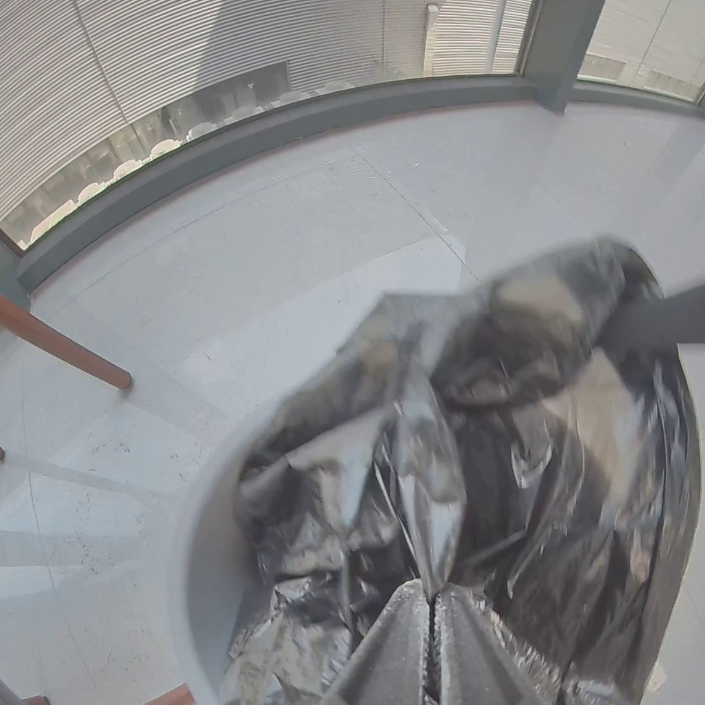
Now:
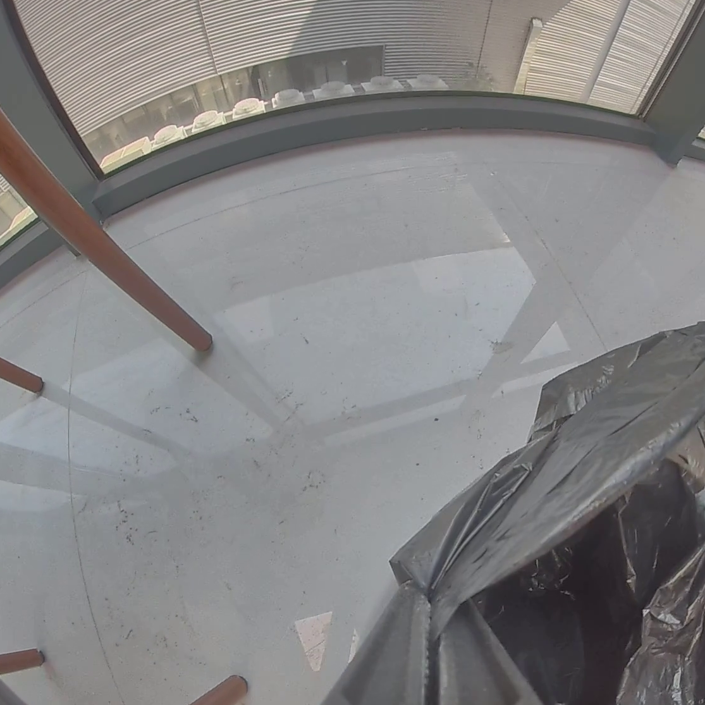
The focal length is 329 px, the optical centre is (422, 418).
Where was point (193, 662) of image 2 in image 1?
[165, 670]
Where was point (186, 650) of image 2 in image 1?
[157, 660]
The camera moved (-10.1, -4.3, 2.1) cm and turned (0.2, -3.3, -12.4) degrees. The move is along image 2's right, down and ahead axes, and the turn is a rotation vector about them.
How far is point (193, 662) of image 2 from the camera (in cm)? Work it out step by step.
Match in image 1: (165, 670)
Lens distortion: too large to triangulate
Depth ≈ 28.1 cm
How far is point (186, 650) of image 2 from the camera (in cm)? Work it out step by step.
Match in image 1: (157, 660)
Lens distortion: too large to triangulate
Depth ≈ 28.5 cm
